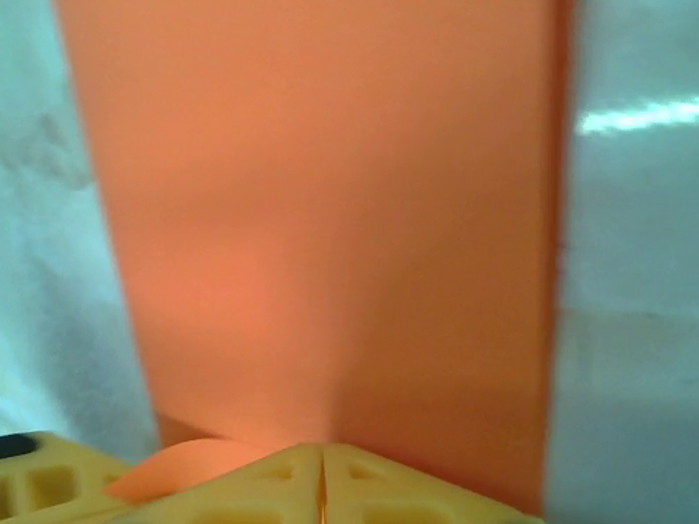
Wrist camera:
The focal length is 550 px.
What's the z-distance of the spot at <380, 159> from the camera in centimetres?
Roughly 7.2 cm.
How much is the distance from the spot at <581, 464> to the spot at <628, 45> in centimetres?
Roughly 4.7 cm.
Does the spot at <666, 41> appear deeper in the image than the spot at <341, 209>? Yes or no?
No.
